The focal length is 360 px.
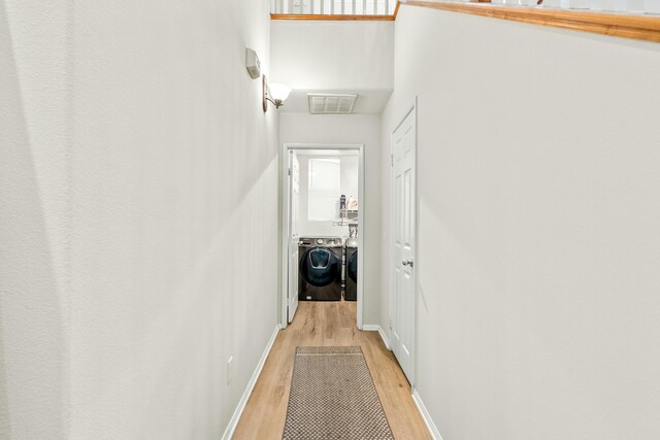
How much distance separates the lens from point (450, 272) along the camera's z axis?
70.6 inches

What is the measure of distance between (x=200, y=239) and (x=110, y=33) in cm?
83

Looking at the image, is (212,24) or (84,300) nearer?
(84,300)

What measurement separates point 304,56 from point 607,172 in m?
3.11

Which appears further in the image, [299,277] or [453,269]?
[299,277]

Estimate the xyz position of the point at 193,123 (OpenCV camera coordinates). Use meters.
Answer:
(-0.54, -0.38, 1.43)

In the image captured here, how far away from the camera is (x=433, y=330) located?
2053mm

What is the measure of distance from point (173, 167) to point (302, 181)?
5182mm

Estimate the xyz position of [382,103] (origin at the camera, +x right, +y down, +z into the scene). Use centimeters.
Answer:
(54, -120, 373)

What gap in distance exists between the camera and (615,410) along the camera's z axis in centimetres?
77

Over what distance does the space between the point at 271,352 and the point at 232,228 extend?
1736 mm

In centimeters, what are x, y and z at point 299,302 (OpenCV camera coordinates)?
(-45, 123, 541)

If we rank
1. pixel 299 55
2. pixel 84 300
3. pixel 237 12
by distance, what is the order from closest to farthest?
pixel 84 300 → pixel 237 12 → pixel 299 55

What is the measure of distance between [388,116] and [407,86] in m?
0.84

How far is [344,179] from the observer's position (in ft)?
21.5

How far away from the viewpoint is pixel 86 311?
79cm

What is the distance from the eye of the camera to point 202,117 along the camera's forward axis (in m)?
1.53

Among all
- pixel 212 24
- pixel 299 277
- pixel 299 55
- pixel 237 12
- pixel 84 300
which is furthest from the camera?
pixel 299 277

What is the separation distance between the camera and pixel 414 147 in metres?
2.51

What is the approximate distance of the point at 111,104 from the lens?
34.8 inches

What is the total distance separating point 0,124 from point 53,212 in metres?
0.17

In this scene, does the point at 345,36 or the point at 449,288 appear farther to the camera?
the point at 345,36

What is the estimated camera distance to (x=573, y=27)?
2.93 feet
